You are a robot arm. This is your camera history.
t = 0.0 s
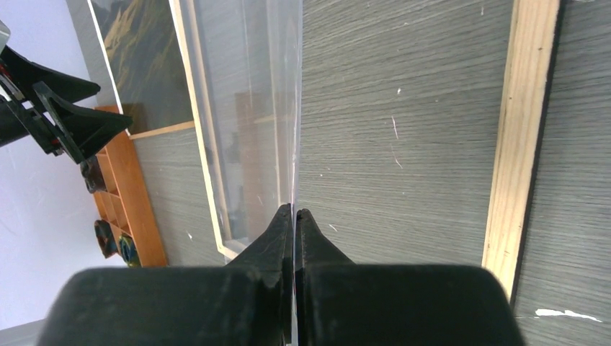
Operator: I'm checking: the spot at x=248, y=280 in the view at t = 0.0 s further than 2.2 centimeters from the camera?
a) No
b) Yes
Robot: b)
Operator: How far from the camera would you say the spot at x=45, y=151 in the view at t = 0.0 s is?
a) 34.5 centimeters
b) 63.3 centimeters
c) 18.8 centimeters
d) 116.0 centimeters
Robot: a)
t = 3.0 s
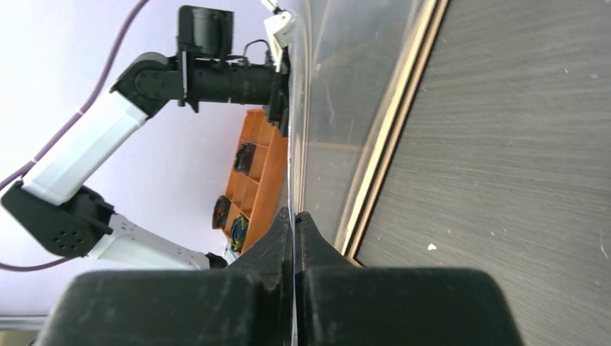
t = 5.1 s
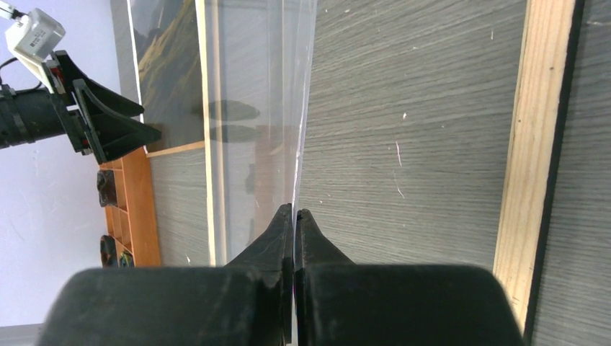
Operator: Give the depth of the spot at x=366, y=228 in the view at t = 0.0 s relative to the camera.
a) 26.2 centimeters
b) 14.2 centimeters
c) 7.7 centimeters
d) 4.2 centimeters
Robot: a)
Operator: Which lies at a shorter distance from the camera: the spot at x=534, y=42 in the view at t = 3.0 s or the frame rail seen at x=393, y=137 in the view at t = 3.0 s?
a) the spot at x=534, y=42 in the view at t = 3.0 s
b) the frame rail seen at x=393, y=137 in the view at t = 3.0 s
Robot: a)
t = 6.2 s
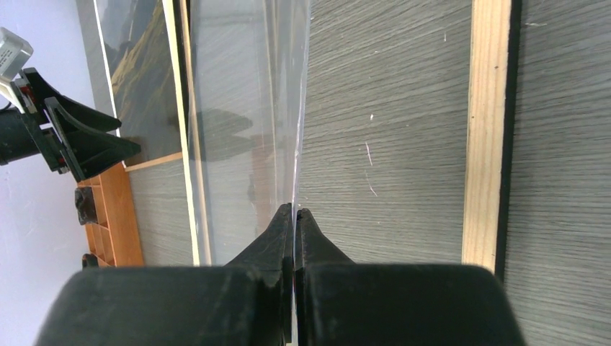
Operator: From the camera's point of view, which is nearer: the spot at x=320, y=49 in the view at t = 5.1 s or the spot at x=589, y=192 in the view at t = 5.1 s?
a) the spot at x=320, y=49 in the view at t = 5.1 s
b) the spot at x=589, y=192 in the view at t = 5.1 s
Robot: b)
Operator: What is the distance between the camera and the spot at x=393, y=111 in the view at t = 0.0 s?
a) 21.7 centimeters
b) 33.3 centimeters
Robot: a)
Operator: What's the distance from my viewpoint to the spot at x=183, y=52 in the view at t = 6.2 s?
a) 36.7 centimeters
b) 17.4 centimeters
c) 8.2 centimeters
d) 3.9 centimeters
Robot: a)
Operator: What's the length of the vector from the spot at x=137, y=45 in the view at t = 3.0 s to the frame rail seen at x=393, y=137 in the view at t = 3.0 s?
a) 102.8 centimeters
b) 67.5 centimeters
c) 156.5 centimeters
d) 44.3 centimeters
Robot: b)
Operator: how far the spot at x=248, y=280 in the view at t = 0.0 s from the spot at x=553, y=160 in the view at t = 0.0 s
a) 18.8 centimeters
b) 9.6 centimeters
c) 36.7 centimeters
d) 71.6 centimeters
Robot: a)
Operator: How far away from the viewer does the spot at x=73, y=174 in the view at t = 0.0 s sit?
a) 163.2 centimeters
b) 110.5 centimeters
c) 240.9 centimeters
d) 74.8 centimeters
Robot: d)
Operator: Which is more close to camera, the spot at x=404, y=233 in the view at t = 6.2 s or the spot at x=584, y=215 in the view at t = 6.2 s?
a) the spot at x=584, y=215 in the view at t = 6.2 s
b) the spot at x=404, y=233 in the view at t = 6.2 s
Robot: a)
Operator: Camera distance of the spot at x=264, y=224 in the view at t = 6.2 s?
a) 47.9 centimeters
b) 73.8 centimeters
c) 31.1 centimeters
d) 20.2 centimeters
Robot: c)
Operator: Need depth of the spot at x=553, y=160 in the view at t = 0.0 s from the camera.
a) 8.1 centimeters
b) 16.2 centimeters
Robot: b)
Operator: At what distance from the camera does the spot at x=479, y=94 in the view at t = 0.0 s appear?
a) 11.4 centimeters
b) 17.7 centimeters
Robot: b)
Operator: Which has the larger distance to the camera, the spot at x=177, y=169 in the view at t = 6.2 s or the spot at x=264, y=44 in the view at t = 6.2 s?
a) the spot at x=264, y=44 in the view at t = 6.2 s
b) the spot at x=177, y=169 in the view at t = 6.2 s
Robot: b)
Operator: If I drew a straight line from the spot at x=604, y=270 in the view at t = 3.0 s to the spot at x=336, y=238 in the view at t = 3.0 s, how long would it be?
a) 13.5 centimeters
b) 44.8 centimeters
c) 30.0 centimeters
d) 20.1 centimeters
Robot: c)
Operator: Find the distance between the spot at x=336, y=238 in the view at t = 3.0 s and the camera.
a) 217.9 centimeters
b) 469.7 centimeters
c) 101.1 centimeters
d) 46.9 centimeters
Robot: d)
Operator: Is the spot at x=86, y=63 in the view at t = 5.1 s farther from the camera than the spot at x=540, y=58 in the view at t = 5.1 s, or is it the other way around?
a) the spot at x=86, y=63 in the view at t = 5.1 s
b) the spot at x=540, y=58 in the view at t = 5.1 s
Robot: a)
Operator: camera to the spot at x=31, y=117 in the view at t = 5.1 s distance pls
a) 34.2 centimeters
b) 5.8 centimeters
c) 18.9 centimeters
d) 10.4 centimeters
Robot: a)
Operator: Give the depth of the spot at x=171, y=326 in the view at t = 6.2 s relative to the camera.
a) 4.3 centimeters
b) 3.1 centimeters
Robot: b)
